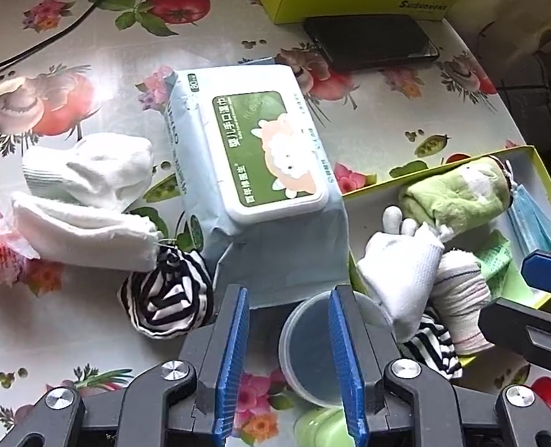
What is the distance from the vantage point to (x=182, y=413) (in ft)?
0.246

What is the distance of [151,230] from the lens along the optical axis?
0.229m

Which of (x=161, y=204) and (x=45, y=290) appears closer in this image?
(x=45, y=290)

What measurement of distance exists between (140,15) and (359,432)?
392mm

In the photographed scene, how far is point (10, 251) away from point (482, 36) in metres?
0.675

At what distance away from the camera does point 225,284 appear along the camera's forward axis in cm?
22.8

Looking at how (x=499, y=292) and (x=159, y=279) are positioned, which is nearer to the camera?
(x=159, y=279)

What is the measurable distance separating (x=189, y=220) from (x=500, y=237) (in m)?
0.285

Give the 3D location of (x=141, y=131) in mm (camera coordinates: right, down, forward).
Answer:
(-107, -72, 285)

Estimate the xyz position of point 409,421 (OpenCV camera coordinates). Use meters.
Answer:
(0.028, 0.043, 0.070)

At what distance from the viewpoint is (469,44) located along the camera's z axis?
1.578 ft

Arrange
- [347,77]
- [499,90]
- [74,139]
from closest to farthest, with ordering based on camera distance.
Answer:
[74,139] → [347,77] → [499,90]

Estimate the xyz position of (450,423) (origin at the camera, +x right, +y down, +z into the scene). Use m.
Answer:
(0.034, 0.040, 0.063)

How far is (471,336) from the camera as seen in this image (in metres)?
0.254

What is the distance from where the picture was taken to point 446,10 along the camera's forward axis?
437 millimetres

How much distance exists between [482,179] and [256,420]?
0.268m

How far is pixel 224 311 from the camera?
4.30 inches

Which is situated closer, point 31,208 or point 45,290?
point 31,208

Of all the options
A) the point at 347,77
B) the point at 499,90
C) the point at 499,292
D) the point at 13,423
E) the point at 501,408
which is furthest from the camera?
the point at 499,90

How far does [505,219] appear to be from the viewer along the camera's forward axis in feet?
1.138

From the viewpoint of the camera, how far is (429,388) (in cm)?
7.3

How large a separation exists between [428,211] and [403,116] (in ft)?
0.425

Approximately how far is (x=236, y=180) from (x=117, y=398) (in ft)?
0.511
